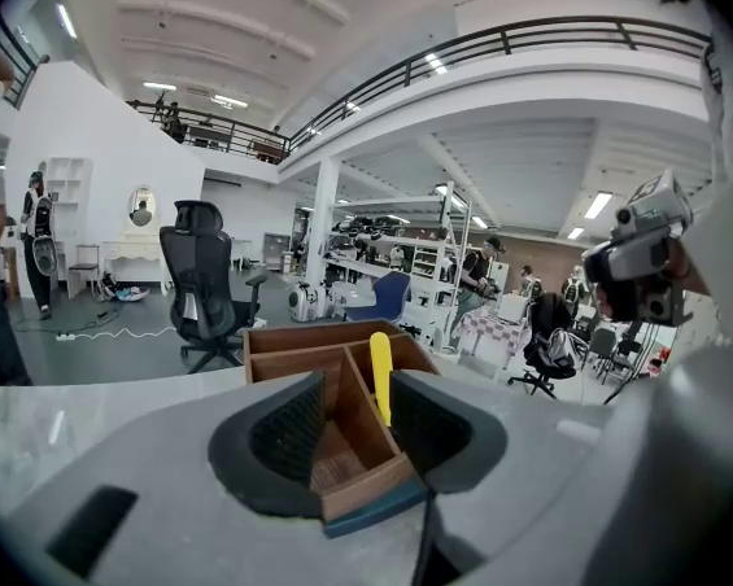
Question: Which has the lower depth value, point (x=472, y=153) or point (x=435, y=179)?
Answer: point (x=472, y=153)

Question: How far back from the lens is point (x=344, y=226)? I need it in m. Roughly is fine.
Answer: about 2.7 m

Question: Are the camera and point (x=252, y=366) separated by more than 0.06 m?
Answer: yes

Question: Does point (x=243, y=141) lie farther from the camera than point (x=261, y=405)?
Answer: yes

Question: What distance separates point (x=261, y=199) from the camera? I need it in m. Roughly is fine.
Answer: about 4.8 m

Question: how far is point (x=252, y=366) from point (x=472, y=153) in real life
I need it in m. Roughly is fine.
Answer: about 3.4 m

